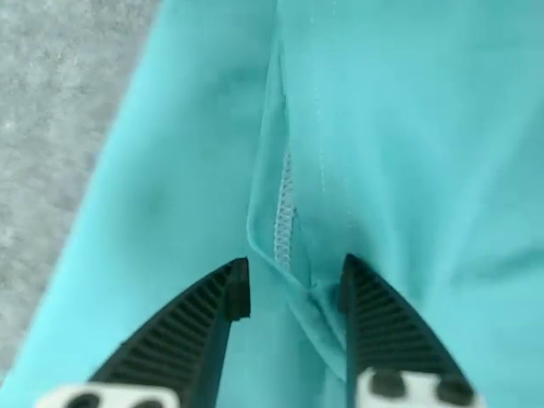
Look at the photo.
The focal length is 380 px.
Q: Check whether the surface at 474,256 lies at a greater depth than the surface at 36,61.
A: No
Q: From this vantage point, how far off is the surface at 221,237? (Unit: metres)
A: 0.141 m
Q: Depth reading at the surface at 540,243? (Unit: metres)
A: 0.126 m
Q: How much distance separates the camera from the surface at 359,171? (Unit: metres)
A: 0.136 m
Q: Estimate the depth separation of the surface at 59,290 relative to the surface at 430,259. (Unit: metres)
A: 0.021 m
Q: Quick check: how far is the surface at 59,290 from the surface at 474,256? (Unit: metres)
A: 0.156 m
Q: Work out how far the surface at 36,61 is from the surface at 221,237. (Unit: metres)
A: 0.105 m
